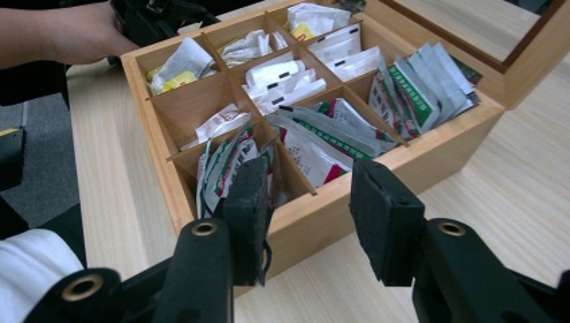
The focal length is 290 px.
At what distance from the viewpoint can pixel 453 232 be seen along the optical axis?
6.7 centimetres

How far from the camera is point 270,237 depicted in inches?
6.36

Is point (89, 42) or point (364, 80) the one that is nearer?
point (364, 80)

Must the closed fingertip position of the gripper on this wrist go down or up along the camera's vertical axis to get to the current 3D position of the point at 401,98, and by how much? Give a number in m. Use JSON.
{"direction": "up", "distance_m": 0.049}

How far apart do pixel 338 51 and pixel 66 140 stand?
130.7cm

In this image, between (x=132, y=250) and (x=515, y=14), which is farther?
(x=515, y=14)

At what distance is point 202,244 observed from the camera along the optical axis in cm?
6.4

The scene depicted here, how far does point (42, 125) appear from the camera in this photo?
1243mm

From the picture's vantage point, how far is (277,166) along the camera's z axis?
208 mm

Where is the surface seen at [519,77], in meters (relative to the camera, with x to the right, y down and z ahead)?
(0.157, -0.056, 0.194)

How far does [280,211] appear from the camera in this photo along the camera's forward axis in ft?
0.543

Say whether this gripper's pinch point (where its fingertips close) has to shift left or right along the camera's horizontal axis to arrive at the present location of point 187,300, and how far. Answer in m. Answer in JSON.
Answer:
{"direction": "left", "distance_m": 0.025}

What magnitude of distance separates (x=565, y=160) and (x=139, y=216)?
0.382 meters

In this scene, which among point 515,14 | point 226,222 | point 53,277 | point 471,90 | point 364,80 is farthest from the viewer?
point 515,14

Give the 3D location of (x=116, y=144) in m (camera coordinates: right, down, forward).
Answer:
(-0.178, -0.017, 0.308)

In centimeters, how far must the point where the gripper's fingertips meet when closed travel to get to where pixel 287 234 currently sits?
6.8

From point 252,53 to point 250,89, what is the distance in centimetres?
5.4

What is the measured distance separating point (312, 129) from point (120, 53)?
0.258m

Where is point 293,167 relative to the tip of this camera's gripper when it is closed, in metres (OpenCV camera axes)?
(-0.003, -0.003, 0.069)

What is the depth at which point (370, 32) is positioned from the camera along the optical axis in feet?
0.907

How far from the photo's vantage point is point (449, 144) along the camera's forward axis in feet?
0.643

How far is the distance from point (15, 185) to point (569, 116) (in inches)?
57.62

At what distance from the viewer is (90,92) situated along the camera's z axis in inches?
14.31

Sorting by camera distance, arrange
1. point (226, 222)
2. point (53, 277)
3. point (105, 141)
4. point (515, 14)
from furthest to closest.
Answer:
point (515, 14) → point (105, 141) → point (53, 277) → point (226, 222)

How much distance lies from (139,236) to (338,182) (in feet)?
0.576

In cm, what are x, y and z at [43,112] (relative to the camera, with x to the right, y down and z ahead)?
(-107.7, -21.8, 129.7)

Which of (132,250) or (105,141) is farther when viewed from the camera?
(105,141)
